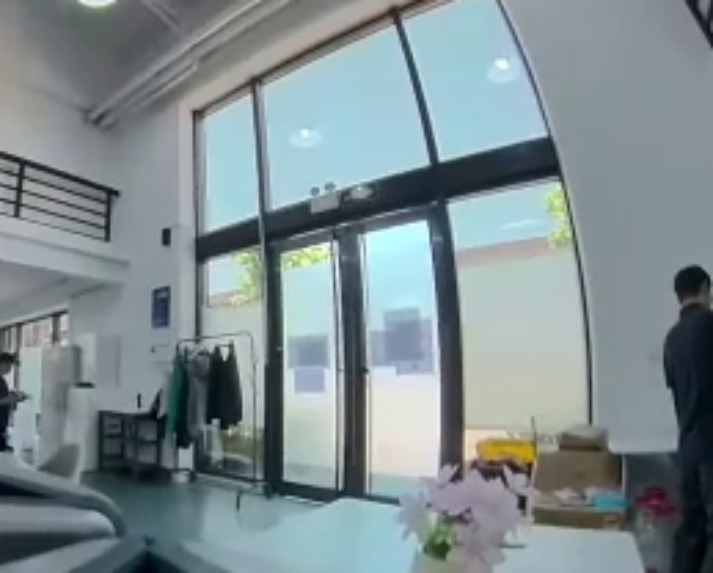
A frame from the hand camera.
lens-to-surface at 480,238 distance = 3.40 m
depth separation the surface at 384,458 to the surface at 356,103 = 0.59 m
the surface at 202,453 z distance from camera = 3.80 m
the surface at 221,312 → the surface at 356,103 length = 2.41 m
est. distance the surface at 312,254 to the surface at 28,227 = 2.93 m
